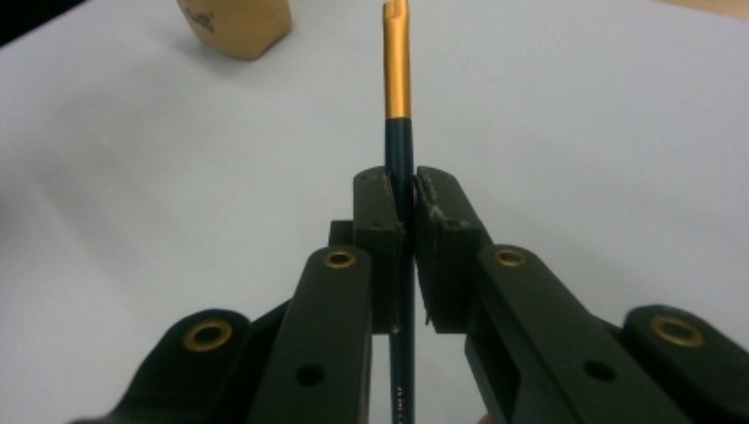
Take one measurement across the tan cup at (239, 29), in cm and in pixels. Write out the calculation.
True span ≈ 7.0 cm
Edge pixels: (193, 29), (288, 29)
Span in the image = 288 - 193 = 95 px
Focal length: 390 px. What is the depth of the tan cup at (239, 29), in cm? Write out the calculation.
Distance = focal length * true span / span in the image = 390 * 7.0 / 95 = 28.7 cm
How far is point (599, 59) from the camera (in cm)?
24.3
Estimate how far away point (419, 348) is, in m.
0.166
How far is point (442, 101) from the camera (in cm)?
24.2
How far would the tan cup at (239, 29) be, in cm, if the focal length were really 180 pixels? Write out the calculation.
Distance = focal length * true span / span in the image = 180 * 7.0 / 95 = 13.3 cm
